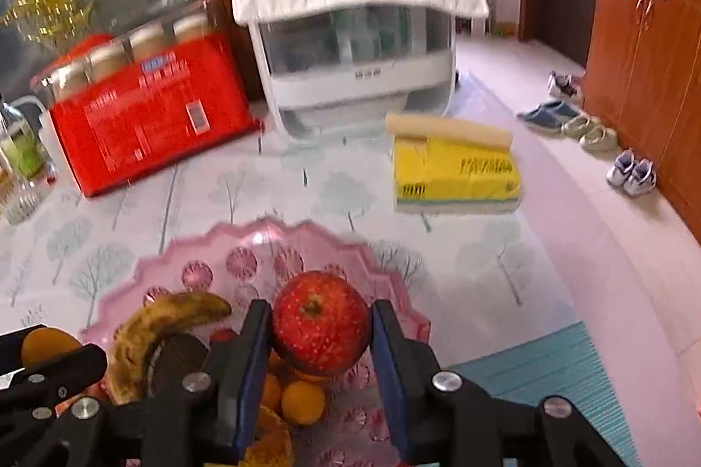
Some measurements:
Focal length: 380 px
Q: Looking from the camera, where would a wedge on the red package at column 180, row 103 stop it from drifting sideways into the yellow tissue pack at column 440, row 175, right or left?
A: Right.
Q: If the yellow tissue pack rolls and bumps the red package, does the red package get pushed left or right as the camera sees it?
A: Left.
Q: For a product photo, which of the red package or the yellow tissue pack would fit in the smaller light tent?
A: The yellow tissue pack.
